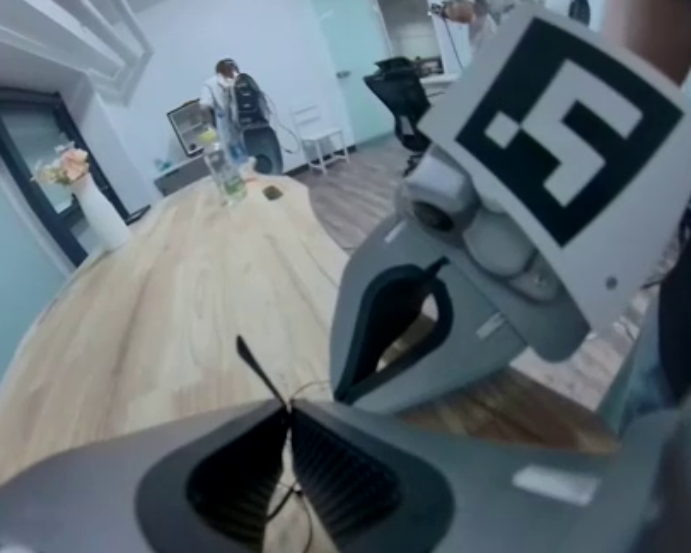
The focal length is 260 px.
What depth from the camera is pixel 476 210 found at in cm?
9.7

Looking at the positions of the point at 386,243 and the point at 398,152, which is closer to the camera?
the point at 386,243

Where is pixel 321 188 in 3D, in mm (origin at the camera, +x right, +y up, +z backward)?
(-227, 914, -2606)

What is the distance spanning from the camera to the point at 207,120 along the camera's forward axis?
2.009m

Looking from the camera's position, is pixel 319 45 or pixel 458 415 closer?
pixel 458 415

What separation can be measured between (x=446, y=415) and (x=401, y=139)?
2328 mm

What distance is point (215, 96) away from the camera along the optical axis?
1791mm

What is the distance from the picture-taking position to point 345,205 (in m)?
2.167

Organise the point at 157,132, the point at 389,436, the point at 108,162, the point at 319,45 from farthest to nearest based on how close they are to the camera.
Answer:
the point at 319,45
the point at 157,132
the point at 108,162
the point at 389,436

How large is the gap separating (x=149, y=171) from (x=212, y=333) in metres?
2.774

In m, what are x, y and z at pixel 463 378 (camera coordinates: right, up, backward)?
(0.053, -0.044, -0.110)

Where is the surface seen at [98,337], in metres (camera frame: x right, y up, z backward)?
(-0.348, -0.090, -0.258)

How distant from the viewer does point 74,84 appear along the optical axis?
954 millimetres

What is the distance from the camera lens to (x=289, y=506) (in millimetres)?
121

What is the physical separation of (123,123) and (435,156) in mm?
2862

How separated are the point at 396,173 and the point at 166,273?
2463 mm

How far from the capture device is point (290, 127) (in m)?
2.864

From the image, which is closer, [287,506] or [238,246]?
[287,506]

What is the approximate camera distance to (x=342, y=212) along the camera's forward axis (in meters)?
2.091

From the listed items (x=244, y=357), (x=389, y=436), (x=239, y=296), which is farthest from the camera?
(x=239, y=296)

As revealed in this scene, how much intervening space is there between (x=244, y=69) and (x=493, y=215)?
339.1cm

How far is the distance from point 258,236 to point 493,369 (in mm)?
347

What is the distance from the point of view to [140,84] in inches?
71.69
